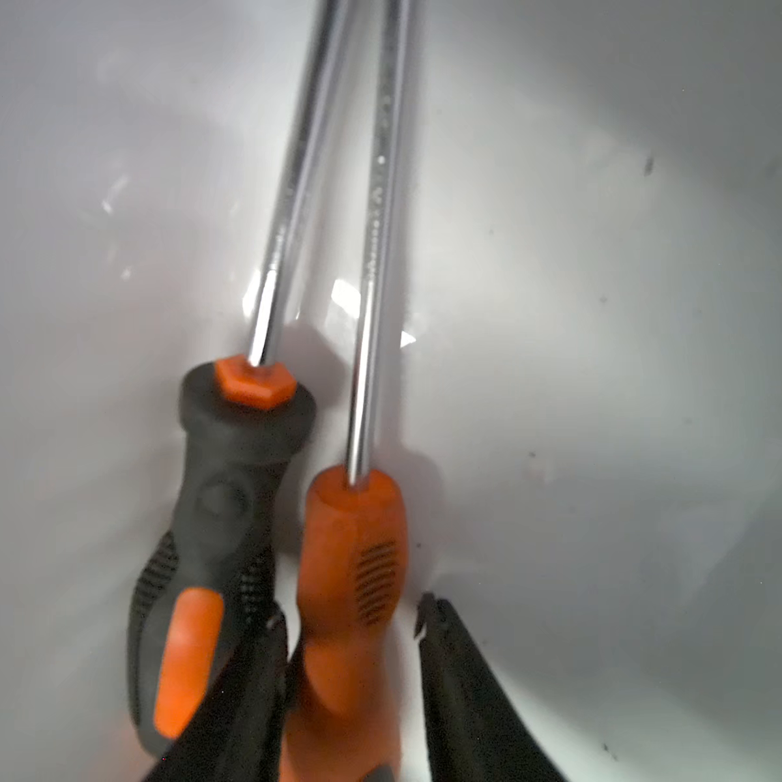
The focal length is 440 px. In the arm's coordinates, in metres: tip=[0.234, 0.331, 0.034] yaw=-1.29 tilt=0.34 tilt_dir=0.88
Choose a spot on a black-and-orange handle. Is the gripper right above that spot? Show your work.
Black-and-orange handle: at (225, 515)
Where the gripper would land: (351, 632)
Gap right in the image ≈ -0.023 m
Gap up in the image ≈ 0.029 m
Image right, in the arm's axes = (cos(yaw), sin(yaw)) = (cos(-1.29), sin(-1.29)) = (0.277, -0.961)
Image up, in the arm's axes = (-sin(yaw), cos(yaw)) = (0.961, 0.277)
Move = gap right × image right + gap up × image up = -0.023 × (0.277, -0.961) + 0.029 × (0.961, 0.277) = (0.021, 0.030) m
New position = tip + move = (0.234, 0.331) + (0.021, 0.030) = (0.255, 0.361) m
Length of the move = √(0.021² + 0.030²) = 0.037 m
Lined up (within 0.02 m)? 0.037 ≥ 0.02, so no
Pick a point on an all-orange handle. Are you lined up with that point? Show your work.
All-orange handle: at (352, 575)
Where the gripper would land: (351, 632)
Gap right in the image ≈ 0.001 m
Gap up in the image ≈ 0.018 m
Image right, in the arm's axes = (cos(yaw), sin(yaw)) = (cos(-1.29), sin(-1.29)) = (0.277, -0.961)
Image up, in the arm's axes = (-sin(yaw), cos(yaw)) = (0.961, 0.277)
Move = gap right × image right + gap up × image up = 0.001 × (0.277, -0.961) + 0.018 × (0.961, 0.277) = (0.018, 0.004) m
New position = tip + move = (0.234, 0.331) + (0.018, 0.004) = (0.252, 0.335) m
Length of the move = √(0.018² + 0.004²) = 0.018 m
Lined up (within 0.02 m)? 0.018 < 0.02, so yes
